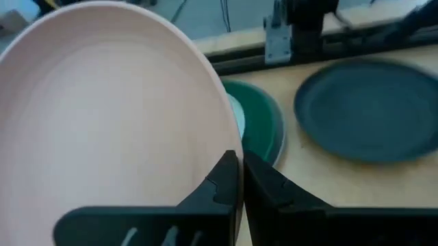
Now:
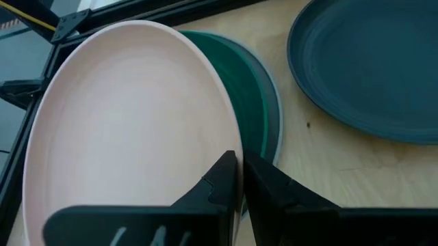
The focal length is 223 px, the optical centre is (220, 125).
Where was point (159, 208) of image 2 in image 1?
on the gripper
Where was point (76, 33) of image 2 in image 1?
hidden
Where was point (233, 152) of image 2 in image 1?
on the gripper
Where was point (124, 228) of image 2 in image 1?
on the gripper
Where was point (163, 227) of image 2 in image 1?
on the gripper
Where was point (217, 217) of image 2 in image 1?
on the gripper
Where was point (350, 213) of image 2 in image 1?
on the gripper
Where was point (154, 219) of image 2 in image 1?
on the gripper
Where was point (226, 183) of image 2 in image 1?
on the gripper
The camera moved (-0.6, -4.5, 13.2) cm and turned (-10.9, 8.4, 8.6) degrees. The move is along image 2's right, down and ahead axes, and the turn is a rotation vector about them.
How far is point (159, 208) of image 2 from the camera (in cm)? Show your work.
Same point in image 1: it moves with the camera, so can't triangulate
Depth ≈ 3.5 cm
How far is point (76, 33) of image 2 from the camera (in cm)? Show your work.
Same point in image 1: hidden, so can't triangulate
Depth ≈ 36.8 cm
